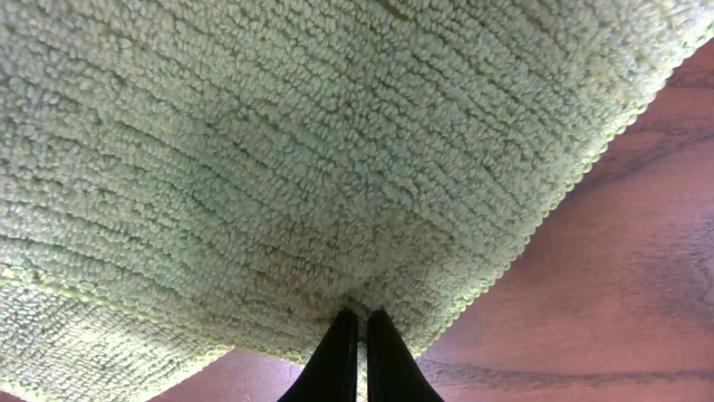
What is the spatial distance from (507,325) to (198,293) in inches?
3.21

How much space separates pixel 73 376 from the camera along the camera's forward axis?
90mm

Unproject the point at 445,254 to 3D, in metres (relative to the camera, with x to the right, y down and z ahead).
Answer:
(0.021, 0.013, 0.089)

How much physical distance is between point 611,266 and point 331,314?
0.076 meters

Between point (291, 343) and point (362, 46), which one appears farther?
point (291, 343)

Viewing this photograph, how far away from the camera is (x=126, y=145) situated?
0.073 m

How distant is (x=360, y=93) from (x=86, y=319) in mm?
83

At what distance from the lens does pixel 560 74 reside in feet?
0.255

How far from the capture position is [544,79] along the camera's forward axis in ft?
0.256

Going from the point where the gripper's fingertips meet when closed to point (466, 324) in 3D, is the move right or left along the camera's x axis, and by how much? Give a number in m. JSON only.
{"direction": "right", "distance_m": 0.030}

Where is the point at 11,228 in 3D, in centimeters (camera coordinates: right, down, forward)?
(-7.3, 0.6, 7.5)

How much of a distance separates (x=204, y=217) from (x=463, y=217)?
60 millimetres

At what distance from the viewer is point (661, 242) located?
96 millimetres

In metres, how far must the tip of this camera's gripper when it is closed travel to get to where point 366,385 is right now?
0.017

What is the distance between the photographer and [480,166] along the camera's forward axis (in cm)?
8.3

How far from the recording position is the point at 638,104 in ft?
0.270

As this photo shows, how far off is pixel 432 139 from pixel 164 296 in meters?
0.072

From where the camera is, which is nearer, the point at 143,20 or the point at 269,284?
the point at 143,20

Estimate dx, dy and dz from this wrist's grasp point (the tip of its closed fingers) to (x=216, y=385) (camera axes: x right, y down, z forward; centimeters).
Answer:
(-3.8, 1.6, 0.2)

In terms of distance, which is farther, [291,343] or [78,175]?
[291,343]

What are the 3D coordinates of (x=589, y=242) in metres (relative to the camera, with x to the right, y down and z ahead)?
(0.060, 0.011, 0.094)

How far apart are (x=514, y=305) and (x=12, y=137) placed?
0.120 metres

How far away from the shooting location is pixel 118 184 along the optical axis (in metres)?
0.077

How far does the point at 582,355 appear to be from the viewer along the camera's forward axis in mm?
106
